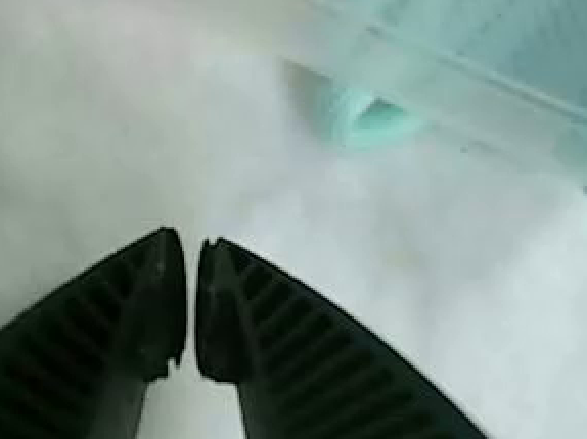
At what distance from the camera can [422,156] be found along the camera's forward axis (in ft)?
0.607

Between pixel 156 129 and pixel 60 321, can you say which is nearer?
pixel 60 321

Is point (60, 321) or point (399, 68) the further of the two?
point (399, 68)

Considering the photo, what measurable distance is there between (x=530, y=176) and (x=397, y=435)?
103mm

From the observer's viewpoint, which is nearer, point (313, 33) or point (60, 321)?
point (60, 321)

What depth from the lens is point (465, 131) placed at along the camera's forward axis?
185 millimetres

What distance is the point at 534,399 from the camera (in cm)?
18.7

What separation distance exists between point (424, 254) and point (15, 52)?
0.090 m

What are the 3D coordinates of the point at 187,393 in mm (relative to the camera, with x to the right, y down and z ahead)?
(-20, 33, 177)

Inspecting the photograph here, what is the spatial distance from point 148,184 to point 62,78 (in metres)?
0.027

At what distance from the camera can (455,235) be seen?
0.185 meters

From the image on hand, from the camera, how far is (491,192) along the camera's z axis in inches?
7.34

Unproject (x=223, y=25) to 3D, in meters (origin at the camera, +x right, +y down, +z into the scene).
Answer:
(-0.014, -0.039, 0.181)

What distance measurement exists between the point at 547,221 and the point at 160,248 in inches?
3.47

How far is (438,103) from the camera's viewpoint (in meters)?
0.184

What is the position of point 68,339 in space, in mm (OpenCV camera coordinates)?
(-28, 15, 114)

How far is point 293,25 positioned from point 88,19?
0.133 feet

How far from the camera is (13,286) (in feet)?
0.570

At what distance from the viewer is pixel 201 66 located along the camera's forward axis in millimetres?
180

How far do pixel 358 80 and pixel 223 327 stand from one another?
7.6 centimetres

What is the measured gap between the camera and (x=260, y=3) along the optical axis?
0.182 m
